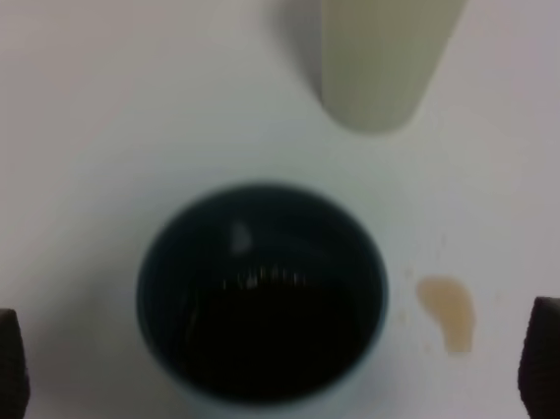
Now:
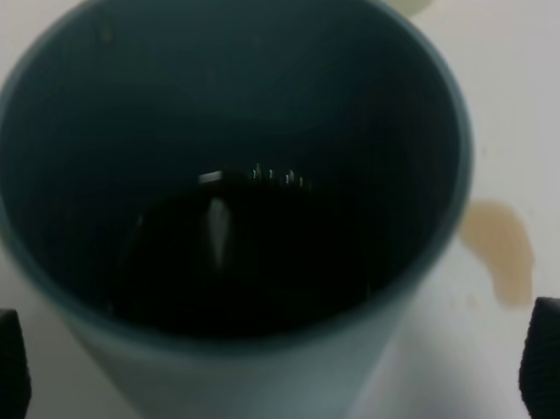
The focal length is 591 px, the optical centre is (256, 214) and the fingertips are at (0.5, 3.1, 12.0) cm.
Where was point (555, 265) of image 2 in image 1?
[491, 325]
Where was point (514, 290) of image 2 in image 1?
[459, 343]
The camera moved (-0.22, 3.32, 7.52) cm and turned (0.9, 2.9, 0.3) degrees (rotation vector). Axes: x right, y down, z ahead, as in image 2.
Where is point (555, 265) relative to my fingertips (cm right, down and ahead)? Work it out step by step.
Same point in image 1: (491, 325)
Lens distortion: small
Corrected for the turn = (491, 325) rotated by (-0.9, -2.9, -0.3) degrees = (458, 331)
Disparity in x = 458 − 555 = -97 px
Pixels from centre = 458 − 256 = 202 px
Depth = (focal length × move right − pixels from centre × move ahead) ÷ disparity = (591 × (-0.22) − 202 × 7.52) ÷ (-97) = (-130.02 − 1519.04) ÷ (-97) = -1649.06 ÷ (-97) = 17.0 cm
Right of the camera = (x − centre x) × depth ÷ focal length = (555 − 256) × 17.0 ÷ 591 = 8.6 cm
Down from the camera = (y − centre y) × depth ÷ focal length = (265 − 214) × 17.0 ÷ 591 = 1.5 cm
Offset = (right, down, depth) − fingertips = (8.6, 1.5, 17.0) − (0.5, 3.1, 12.0) = (8.1, -1.6, 5.0) cm
Between the fingers? no
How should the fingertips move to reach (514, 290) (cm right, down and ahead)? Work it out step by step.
Same point in image 1: (459, 343)
Lens distortion: small
Corrected for the turn = (459, 343) rotated by (-0.9, -2.9, -0.3) degrees = (427, 350)
Disparity in x = 427 − 514 = -87 px
Pixels from centre = 427 − 256 = 171 px
Depth = (focal length × move right − pixels from centre × move ahead) ÷ disparity = (591 × (-0.22) − 171 × 7.52) ÷ (-87) = (-130.02 − 1285.92) ÷ (-87) = -1415.94 ÷ (-87) = 16.3 cm
Right of the camera = (x − centre x) × depth ÷ focal length = (514 − 256) × 16.3 ÷ 591 = 7.1 cm
Down from the camera = (y − centre y) × depth ÷ focal length = (290 − 214) × 16.3 ÷ 591 = 2.1 cm
Offset = (right, down, depth) − fingertips = (7.1, 2.1, 16.3) − (0.5, 3.1, 12.0) = (6.6, -1.0, 4.3) cm
Between the fingers? no
